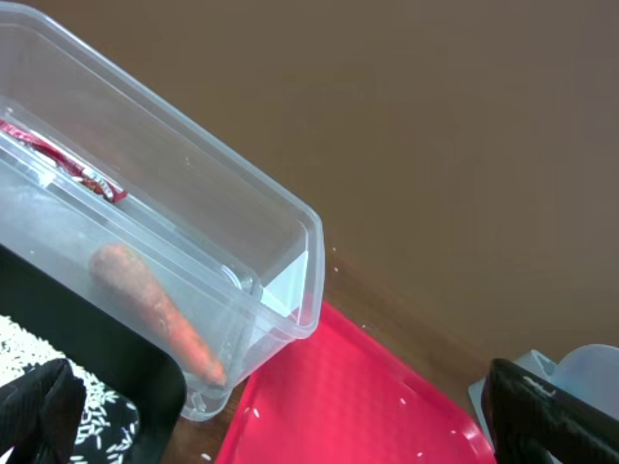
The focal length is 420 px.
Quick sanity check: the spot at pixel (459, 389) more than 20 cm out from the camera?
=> Yes.
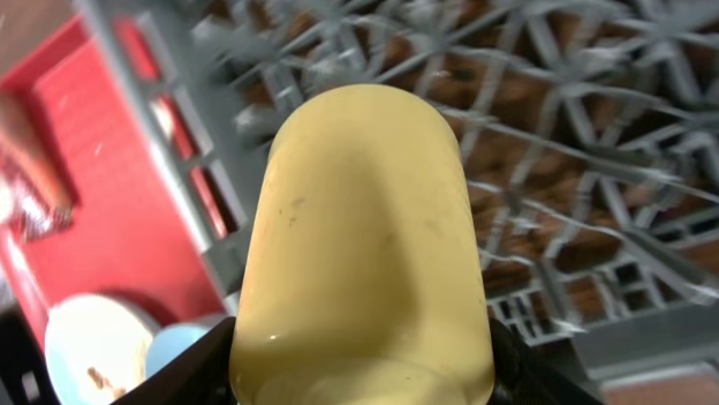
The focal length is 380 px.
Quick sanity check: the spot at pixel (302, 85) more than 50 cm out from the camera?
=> No.
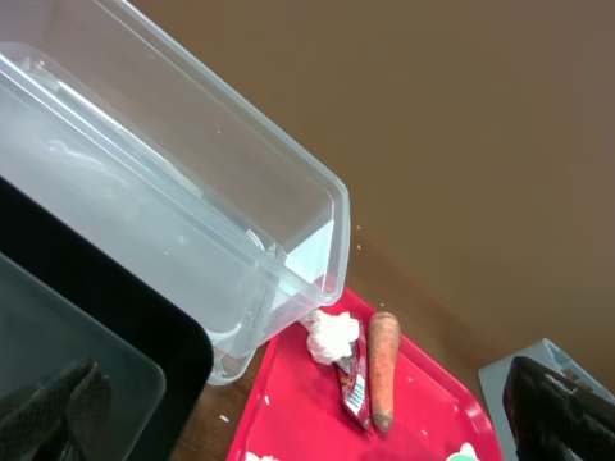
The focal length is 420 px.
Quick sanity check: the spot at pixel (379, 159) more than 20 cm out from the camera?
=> Yes.
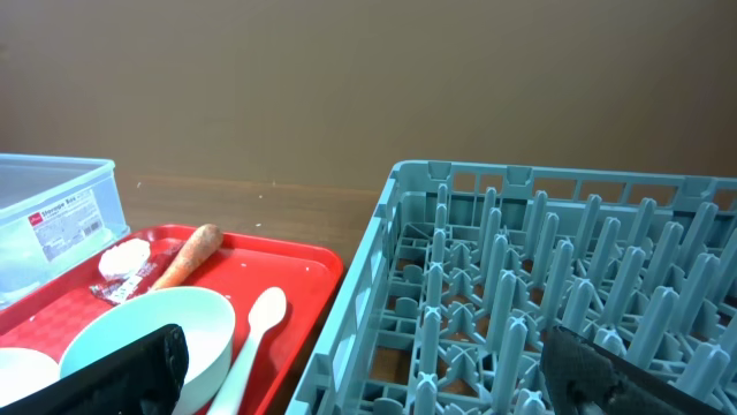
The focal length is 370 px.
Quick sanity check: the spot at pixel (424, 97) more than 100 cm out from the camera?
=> No.
